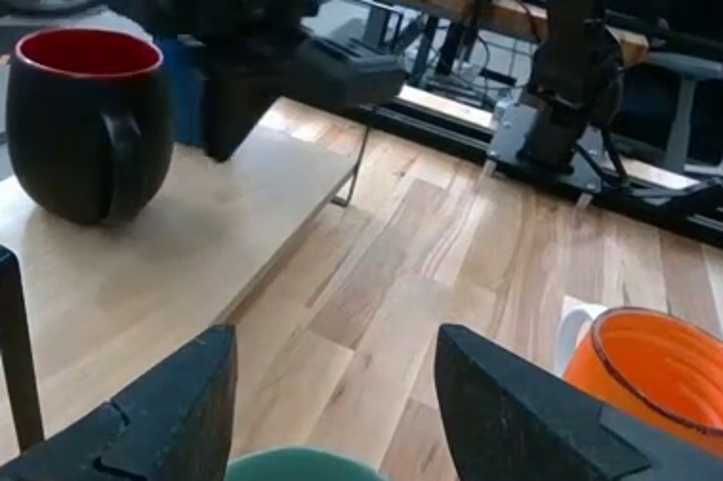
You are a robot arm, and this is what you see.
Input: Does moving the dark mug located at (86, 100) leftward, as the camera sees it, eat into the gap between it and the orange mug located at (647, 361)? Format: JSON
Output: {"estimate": "no"}
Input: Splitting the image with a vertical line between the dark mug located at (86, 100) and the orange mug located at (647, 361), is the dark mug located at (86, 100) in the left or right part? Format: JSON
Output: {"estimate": "left"}
